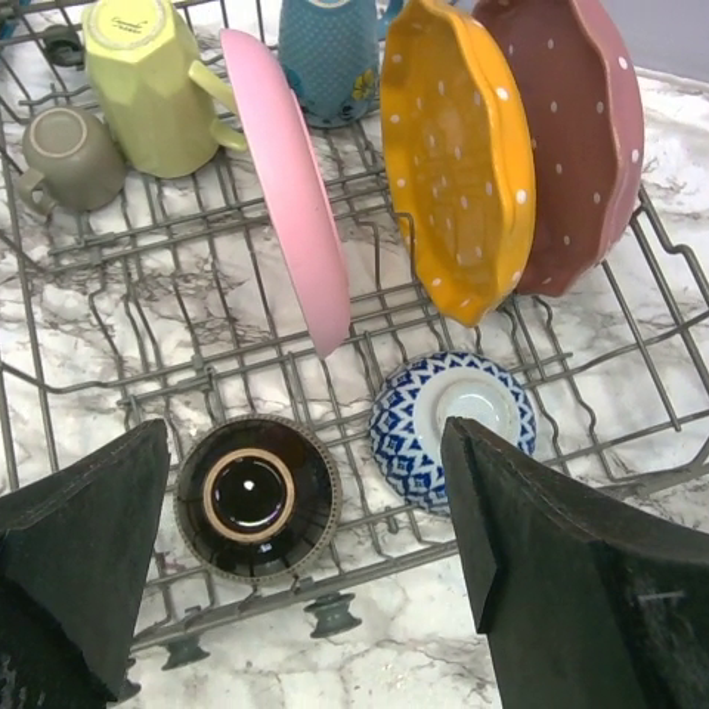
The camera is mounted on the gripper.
> Please identify whether the pink plate near (272, 118) or the brown bowl near (564, 50) is farther from the gripper's fingertips.
Options: the pink plate | the brown bowl
the brown bowl
> Is the claw right of the yellow plate near (455, 136)?
Options: No | Yes
No
> In this view, are the fingertips located to the left of the blue-white bowl near (442, 384)?
Options: Yes | No
Yes
